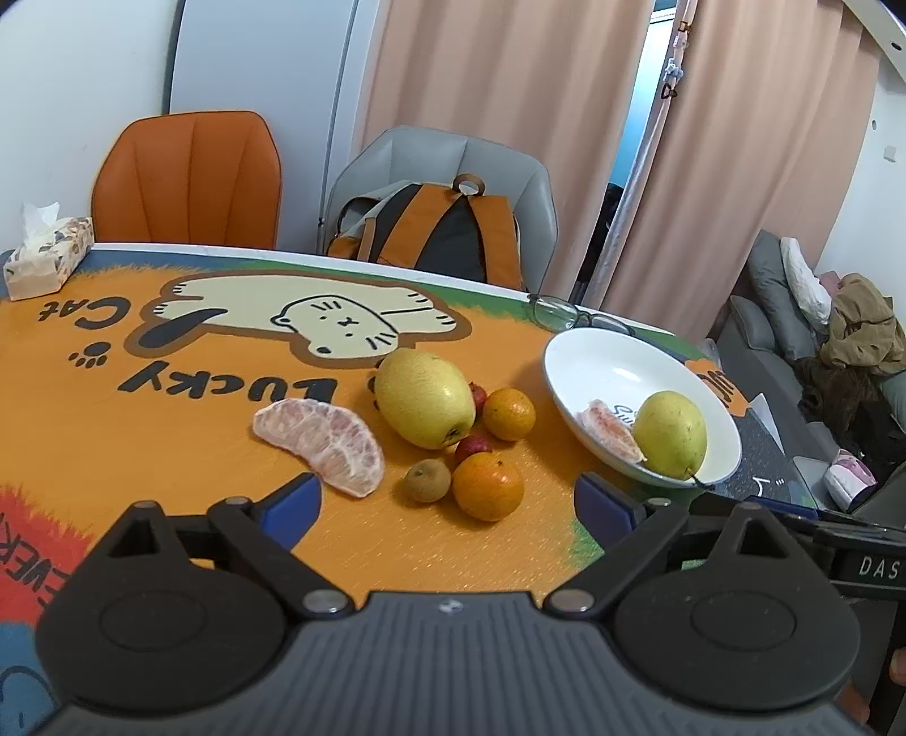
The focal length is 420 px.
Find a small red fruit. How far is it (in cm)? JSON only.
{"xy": [473, 443], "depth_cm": 27.4}
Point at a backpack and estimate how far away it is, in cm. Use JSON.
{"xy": [435, 228], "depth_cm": 73.1}
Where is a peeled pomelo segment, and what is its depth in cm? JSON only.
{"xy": [332, 438], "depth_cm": 25.8}
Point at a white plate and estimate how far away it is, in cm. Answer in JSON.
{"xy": [589, 364], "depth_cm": 39.6}
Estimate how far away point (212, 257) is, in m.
0.453
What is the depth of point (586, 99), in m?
1.249
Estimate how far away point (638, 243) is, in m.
1.568
